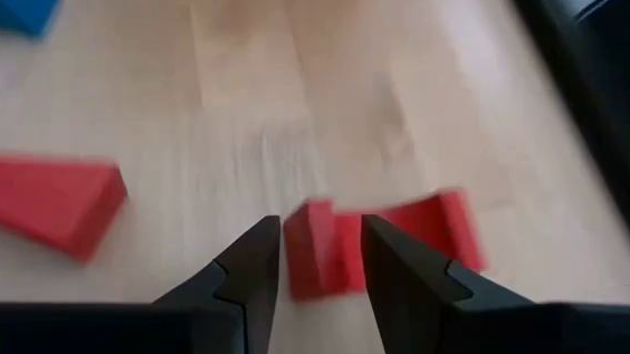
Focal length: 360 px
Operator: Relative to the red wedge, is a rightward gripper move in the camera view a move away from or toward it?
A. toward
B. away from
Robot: B
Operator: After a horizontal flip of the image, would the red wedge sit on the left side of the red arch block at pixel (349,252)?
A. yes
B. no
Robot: B
